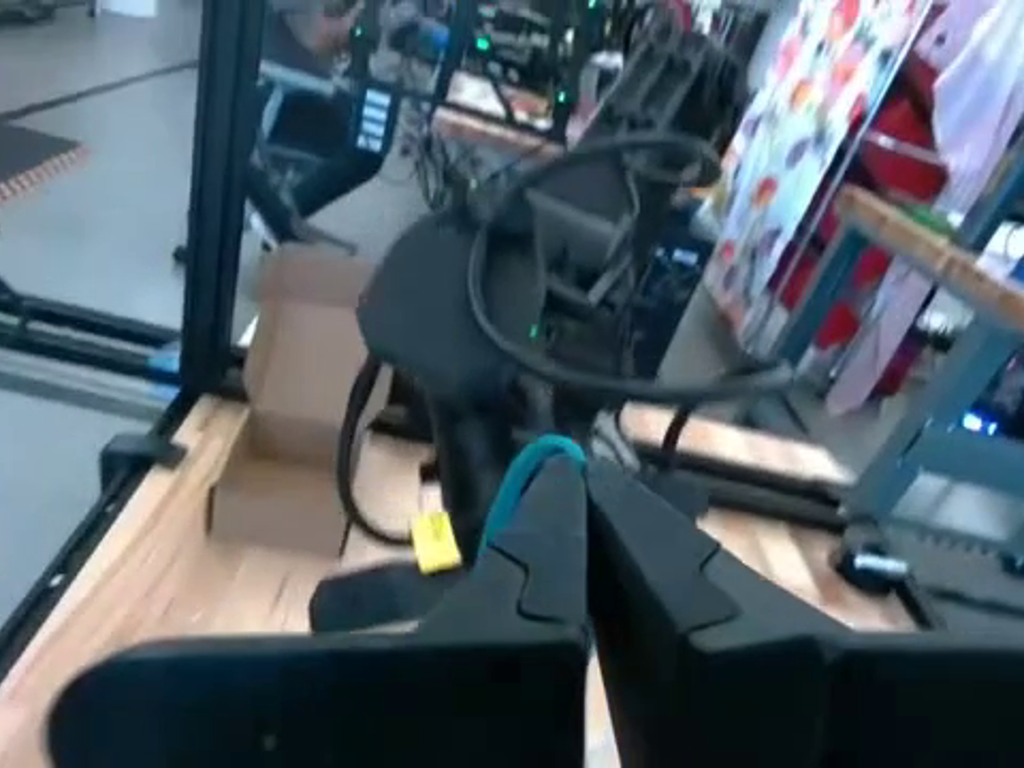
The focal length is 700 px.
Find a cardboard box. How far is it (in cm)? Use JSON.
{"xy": [276, 502], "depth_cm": 50.9}
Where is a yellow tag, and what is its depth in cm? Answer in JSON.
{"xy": [432, 532], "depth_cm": 24.4}
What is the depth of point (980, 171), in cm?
236.2
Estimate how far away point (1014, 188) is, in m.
1.437
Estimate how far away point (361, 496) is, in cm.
60.7
